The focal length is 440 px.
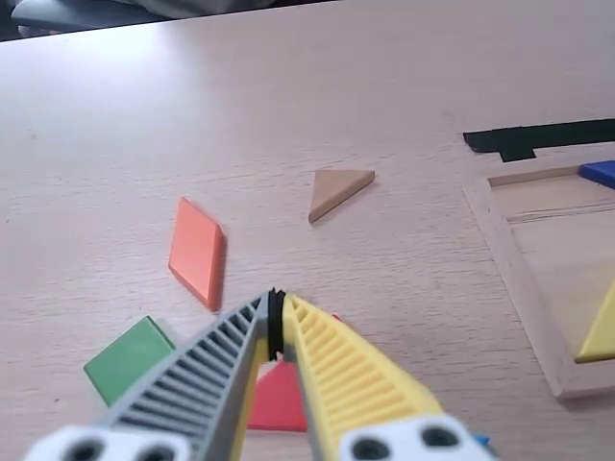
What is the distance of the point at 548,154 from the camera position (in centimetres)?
24.6

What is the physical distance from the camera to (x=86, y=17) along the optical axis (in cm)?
46.9

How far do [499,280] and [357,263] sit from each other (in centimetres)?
6.7

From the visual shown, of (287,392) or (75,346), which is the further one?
(75,346)

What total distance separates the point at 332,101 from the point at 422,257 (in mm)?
133

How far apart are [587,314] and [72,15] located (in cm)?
53.6

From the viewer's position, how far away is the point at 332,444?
0.255ft

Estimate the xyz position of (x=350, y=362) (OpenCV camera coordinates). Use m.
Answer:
(0.012, 0.031, 0.100)

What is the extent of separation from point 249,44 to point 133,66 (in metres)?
0.094

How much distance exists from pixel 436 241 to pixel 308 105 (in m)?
0.133

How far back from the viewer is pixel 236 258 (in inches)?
9.20

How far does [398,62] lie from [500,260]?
0.553 ft

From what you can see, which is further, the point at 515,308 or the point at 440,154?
the point at 440,154

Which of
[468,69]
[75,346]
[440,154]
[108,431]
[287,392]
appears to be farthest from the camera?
[468,69]

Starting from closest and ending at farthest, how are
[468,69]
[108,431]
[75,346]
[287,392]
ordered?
1. [108,431]
2. [287,392]
3. [75,346]
4. [468,69]

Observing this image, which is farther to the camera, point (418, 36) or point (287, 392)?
point (418, 36)

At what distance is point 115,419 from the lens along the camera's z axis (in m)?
0.080

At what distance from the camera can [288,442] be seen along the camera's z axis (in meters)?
0.179

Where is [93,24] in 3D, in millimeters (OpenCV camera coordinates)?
(-214, -211, 461)

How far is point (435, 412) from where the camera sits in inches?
3.28

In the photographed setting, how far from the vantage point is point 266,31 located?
0.357 metres

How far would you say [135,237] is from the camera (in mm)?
250

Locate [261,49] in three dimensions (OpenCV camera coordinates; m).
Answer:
(-0.028, -0.138, 0.343)
